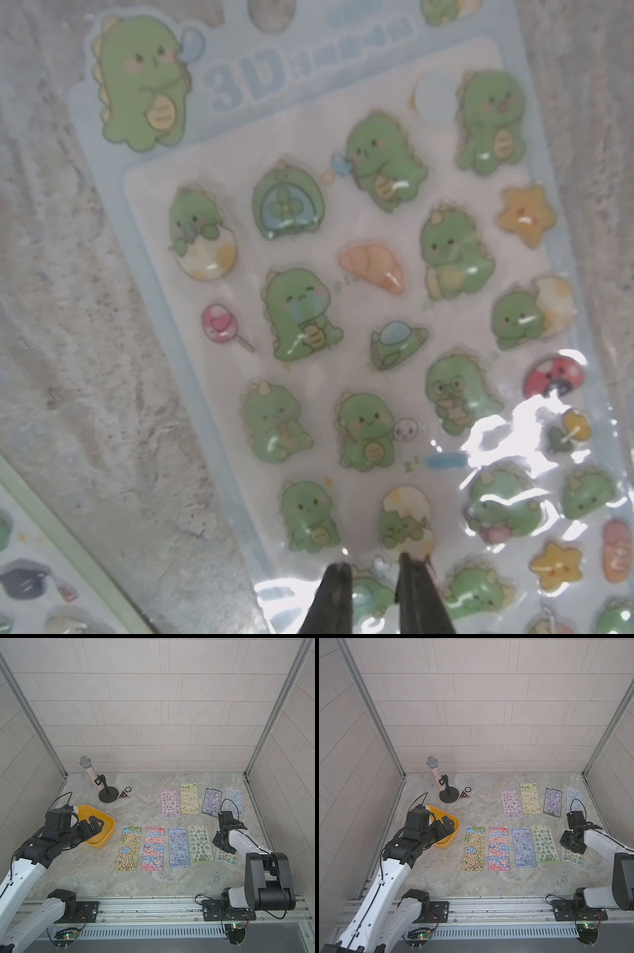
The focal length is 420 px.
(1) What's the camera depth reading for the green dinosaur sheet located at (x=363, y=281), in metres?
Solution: 0.095 metres
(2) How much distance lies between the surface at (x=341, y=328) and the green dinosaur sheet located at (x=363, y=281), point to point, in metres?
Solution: 0.011 metres
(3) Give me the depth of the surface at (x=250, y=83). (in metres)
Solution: 0.094 metres
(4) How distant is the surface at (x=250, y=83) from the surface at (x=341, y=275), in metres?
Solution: 0.042 metres
